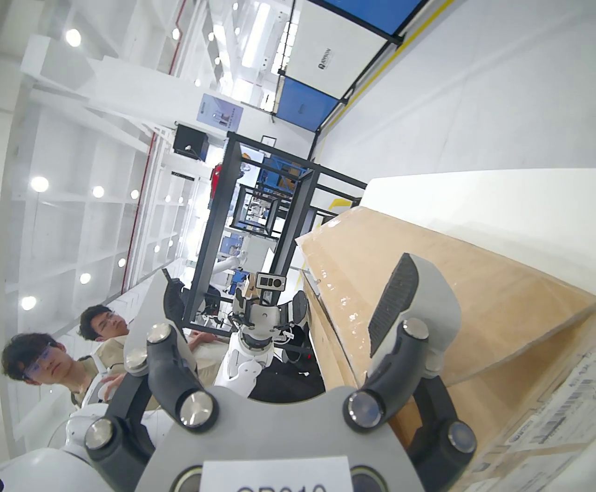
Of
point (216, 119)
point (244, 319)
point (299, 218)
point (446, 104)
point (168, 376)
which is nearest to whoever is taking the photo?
point (168, 376)

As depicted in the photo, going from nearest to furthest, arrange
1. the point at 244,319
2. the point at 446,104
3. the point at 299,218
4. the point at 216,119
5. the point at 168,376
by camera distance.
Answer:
1. the point at 168,376
2. the point at 244,319
3. the point at 299,218
4. the point at 446,104
5. the point at 216,119

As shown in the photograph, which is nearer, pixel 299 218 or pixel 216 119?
pixel 299 218

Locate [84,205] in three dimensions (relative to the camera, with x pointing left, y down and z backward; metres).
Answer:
(3.902, -0.778, -4.123)

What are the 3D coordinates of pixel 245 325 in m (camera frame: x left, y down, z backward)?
(0.081, 0.141, -0.402)

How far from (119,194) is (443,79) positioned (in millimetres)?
5731

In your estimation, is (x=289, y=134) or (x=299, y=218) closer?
(x=299, y=218)

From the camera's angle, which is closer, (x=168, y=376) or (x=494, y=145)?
(x=168, y=376)

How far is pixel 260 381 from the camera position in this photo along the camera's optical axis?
991mm

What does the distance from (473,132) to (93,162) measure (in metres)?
5.518

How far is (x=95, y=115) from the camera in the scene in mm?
3601

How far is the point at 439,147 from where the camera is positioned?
126.9 cm

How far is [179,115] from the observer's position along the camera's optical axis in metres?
3.279

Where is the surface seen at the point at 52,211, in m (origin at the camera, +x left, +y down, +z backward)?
(3.943, -0.589, -3.540)

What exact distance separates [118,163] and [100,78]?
6.042 feet

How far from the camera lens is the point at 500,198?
0.304 metres

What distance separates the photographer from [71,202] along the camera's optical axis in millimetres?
3862

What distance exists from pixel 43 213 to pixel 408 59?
5307 mm

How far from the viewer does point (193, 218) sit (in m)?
5.620

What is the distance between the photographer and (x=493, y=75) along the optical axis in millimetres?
1001

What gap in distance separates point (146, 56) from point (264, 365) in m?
5.691

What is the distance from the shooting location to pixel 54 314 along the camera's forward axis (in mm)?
3971

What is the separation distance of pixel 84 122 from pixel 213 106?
2.247 m
